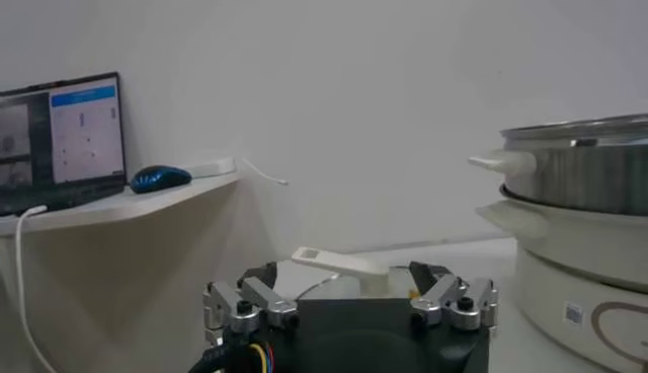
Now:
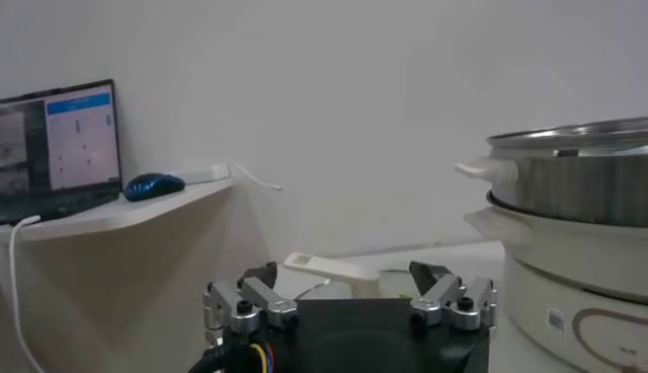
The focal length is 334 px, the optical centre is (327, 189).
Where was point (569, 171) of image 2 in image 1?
[587, 162]
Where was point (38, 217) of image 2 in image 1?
[45, 207]
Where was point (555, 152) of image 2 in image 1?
[572, 142]
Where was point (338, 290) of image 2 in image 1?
[346, 285]
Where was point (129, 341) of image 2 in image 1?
[131, 336]
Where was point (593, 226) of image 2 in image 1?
[615, 217]
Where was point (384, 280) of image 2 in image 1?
[392, 275]
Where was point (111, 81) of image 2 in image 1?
[116, 74]
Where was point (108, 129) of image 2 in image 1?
[113, 122]
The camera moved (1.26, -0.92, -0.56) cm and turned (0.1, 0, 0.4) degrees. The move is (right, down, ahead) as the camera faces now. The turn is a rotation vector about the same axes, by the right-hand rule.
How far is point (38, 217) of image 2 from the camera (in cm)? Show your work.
Match in image 1: (45, 207)
Lens distortion: small
With the camera's turn undone = (45, 207) rotated by (-0.1, 0, -0.4) degrees = (45, 210)
Disparity in x = 45 - 38 = 7 px, too small to triangulate
Estimated depth: about 42.9 cm
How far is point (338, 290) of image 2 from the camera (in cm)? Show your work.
Match in image 1: (346, 285)
Lens distortion: small
With the camera's turn undone = (346, 285) rotated by (-0.1, 0, -0.4) degrees = (347, 285)
Disparity in x = 347 - 338 = 9 px, too small to triangulate
Estimated depth: about 56.9 cm
